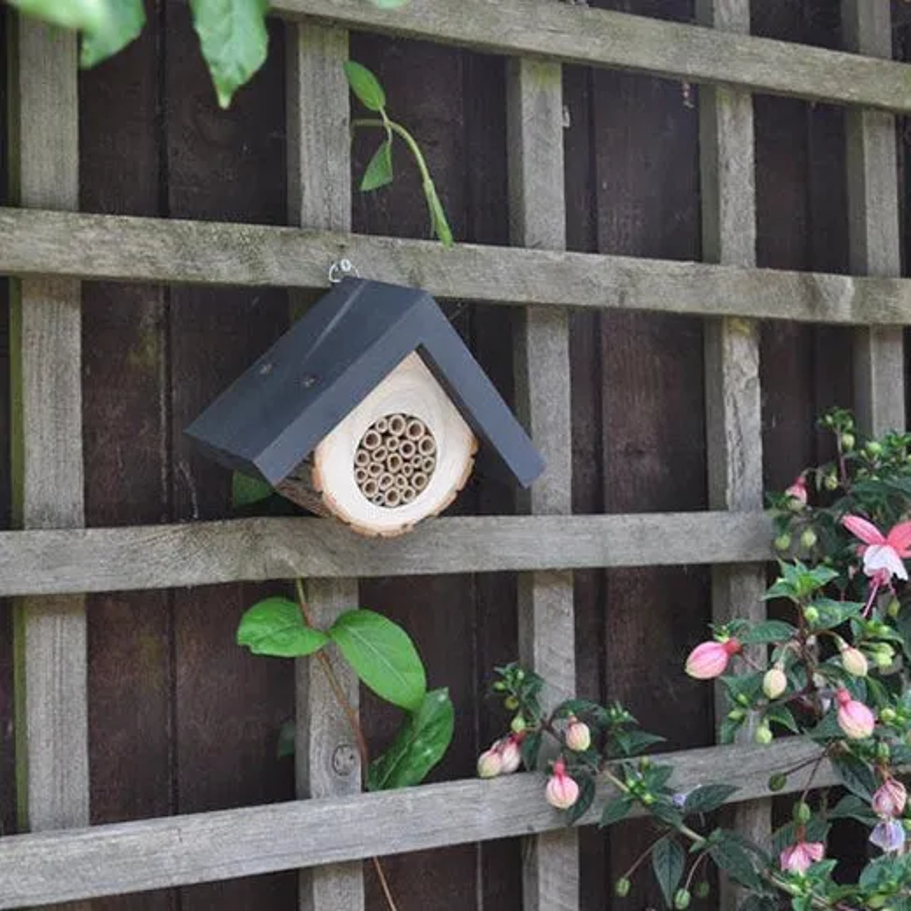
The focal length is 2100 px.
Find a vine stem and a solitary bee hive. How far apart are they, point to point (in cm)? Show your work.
Vine stem: pixel (347, 715), depth ≈ 120.5 cm
Solitary bee hive: pixel (367, 412), depth ≈ 112.1 cm
Offset in the image plane ≈ 17.3 cm
Depth offset = 120.5 - 112.1 = 8.4 cm
Straight-line distance = sqrt(offset in the image plane^2 + depth offset^2) = sqrt(17.3^2 + 8.4^2) = 19.2 cm
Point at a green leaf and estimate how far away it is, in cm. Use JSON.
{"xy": [381, 657], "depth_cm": 117.6}
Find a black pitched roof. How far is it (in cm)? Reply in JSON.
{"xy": [347, 377], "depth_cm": 109.5}
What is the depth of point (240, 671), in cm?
122.5
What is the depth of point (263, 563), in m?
1.161
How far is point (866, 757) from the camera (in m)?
1.217
